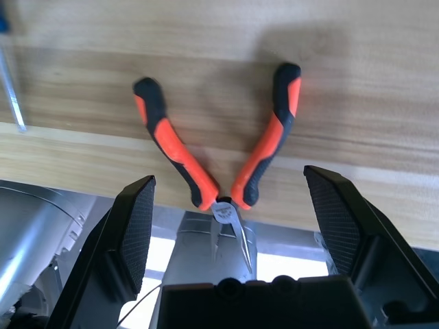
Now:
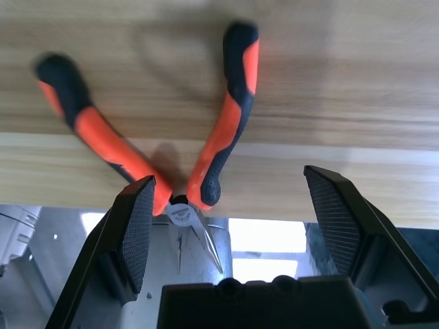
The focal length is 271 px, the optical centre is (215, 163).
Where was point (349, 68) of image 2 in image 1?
[370, 103]
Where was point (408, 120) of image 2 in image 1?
[421, 149]
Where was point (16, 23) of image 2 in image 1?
[126, 57]
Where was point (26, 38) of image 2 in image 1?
[130, 66]
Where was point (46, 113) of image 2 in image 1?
[131, 121]
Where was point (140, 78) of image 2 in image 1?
[206, 100]
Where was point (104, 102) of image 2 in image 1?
[176, 116]
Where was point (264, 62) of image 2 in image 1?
[303, 94]
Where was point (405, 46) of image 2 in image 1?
[416, 89]
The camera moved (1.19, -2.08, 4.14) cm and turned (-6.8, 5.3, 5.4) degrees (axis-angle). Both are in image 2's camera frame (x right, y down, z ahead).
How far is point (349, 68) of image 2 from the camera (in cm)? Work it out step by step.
Match in image 1: (370, 103)
Lens distortion: small
With the camera's turn undone = (370, 103) rotated by (6.8, -5.3, -5.4) degrees = (336, 59)
Parallax in x = 336 - 349 = -13 px
Pixels from centre = 336 - 215 = 121 px
Depth = (focal length · move right - pixels from centre · move ahead) / parallax = (271 · 1.19 - 121 · 4.14) / (-13) = (322.49 - 500.94) / (-13) = -178.45 / (-13) = 13.7 cm
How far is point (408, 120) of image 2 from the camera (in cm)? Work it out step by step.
Match in image 1: (421, 149)
Lens distortion: small
With the camera's turn undone = (421, 149) rotated by (6.8, -5.3, -5.4) degrees = (383, 101)
Parallax in x = 383 - 408 = -25 px
Pixels from centre = 383 - 215 = 168 px
Depth = (focal length · move right - pixels from centre · move ahead) / parallax = (271 · 1.19 - 168 · 4.14) / (-25) = (322.49 - 695.52) / (-25) = -373.03 / (-25) = 14.9 cm
